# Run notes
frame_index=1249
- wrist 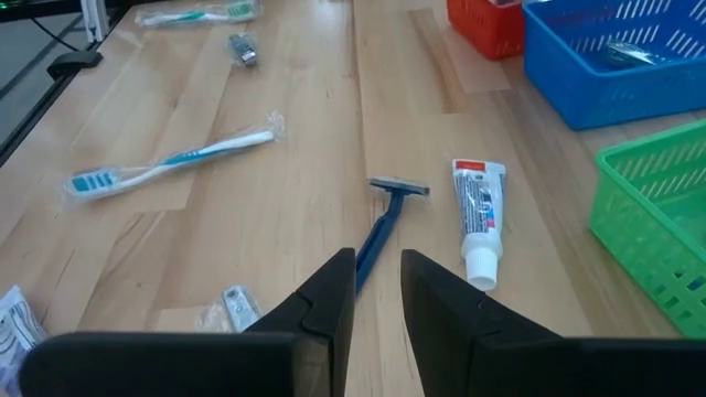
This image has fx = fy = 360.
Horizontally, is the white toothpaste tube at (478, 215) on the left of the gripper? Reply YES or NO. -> NO
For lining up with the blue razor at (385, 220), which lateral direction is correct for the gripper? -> right
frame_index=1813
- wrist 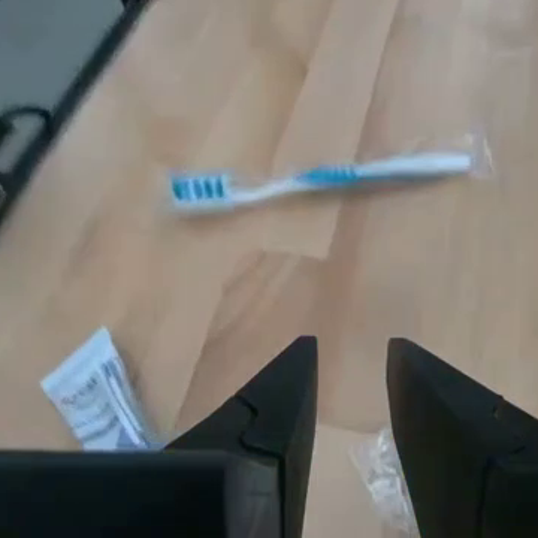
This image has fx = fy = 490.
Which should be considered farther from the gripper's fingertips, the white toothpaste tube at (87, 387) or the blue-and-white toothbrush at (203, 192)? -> blue-and-white toothbrush
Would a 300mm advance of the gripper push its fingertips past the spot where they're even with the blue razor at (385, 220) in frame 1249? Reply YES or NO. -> YES
